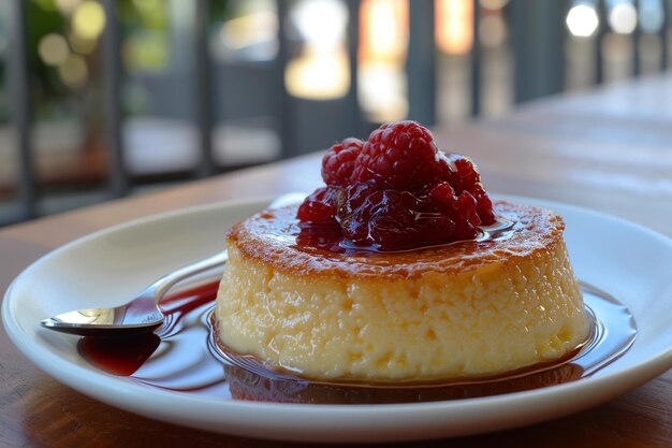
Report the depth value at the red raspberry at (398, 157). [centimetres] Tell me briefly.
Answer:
31.6cm.
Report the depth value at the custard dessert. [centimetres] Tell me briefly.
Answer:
30.0cm.
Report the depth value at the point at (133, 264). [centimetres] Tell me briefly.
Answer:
36.6cm.
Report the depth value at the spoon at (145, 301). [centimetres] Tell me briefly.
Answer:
33.3cm.
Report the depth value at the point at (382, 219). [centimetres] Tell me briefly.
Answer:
31.4cm.
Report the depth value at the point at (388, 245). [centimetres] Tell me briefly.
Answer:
31.5cm.
